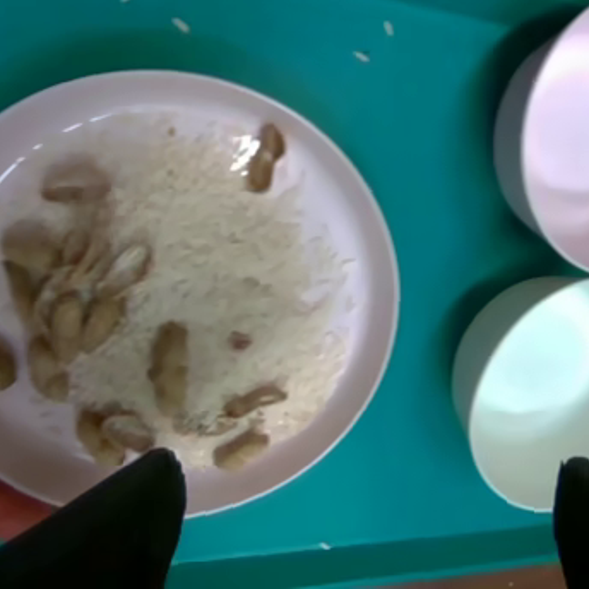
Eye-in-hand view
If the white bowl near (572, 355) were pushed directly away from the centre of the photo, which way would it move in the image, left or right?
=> right
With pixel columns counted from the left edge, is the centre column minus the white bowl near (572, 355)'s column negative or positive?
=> negative
